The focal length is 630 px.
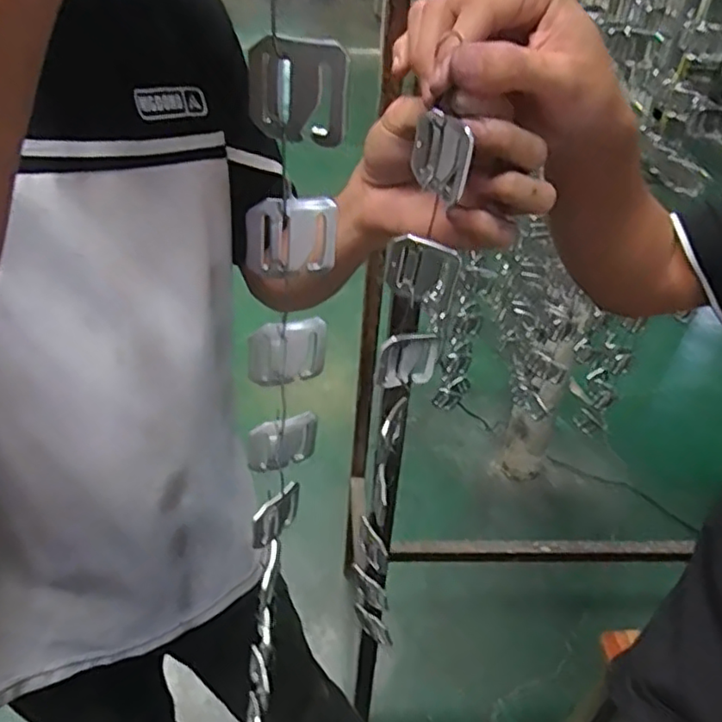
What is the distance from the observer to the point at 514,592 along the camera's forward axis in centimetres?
163.2

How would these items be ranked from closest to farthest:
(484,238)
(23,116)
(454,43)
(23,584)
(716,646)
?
(23,116), (454,43), (484,238), (23,584), (716,646)

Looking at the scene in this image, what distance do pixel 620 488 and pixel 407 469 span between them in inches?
26.67

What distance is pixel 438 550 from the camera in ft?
4.11

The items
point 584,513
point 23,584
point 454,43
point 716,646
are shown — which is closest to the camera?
point 454,43

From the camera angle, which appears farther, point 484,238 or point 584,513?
point 584,513

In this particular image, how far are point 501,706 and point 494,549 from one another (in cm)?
38.4

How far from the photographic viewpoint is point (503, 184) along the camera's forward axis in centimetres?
31.5

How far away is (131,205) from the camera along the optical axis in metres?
0.46

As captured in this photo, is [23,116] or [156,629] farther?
[156,629]

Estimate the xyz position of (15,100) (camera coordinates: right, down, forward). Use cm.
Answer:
(-12.1, -9.1, 22.2)

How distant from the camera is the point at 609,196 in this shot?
42.2cm

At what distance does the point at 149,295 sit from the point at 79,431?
0.12m

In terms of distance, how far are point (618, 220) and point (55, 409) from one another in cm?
42.8

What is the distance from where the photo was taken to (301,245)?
29.1 centimetres

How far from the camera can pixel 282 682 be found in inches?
32.61

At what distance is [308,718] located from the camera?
833 millimetres

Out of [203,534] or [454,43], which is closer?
[454,43]

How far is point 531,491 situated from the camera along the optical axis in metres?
1.90

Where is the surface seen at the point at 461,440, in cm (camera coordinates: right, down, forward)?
(31.7, 25.1, 200.3)

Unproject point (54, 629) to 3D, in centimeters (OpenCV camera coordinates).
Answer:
(-26.2, 23.0, 54.4)

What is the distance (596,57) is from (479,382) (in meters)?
1.96

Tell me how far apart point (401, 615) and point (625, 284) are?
1323 mm
